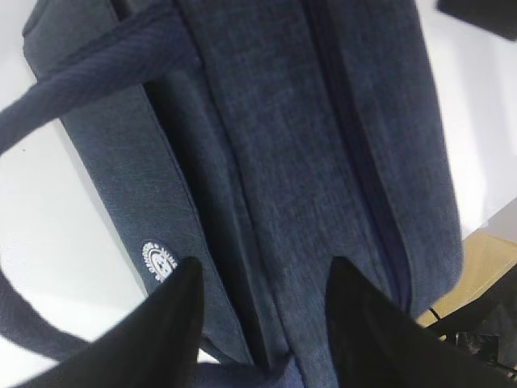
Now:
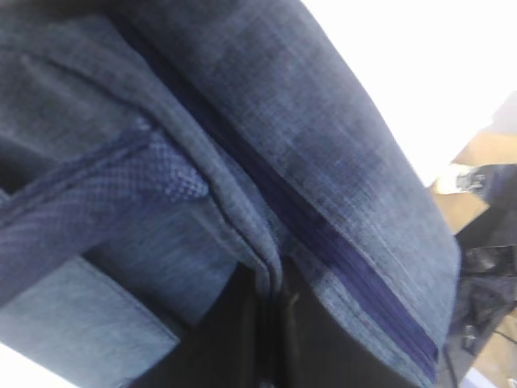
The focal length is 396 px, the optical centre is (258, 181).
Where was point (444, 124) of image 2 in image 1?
[465, 208]
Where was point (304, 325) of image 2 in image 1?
on the gripper
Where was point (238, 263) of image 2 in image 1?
moved
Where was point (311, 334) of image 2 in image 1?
on the gripper
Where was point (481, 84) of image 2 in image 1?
[503, 181]
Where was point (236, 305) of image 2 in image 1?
on the gripper
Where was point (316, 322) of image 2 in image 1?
on the gripper
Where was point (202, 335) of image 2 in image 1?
on the gripper
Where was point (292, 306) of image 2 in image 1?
on the gripper
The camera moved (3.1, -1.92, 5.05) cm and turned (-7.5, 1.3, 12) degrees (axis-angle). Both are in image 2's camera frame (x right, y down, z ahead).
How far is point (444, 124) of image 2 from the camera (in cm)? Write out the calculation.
In image 1: (465, 208)
Lens distortion: small
Corrected for the turn = (465, 208) rotated by (7.5, -1.3, -12) degrees = (451, 114)
Parallax in y = 114 - 124 = -10 px
Pixels from centre = 114 - 181 = -67 px
Depth = (focal length · move down - pixels from centre · move ahead) / parallax = (396 · (-1.92) - (-67) · 5.05) / (-10) = (-760.32 - (-338.35)) / (-10) = -421.97 / (-10) = 42.2 cm
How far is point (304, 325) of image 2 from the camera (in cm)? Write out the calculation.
In image 1: it moves with the camera, so can't triangulate
Depth ≈ 8.0 cm
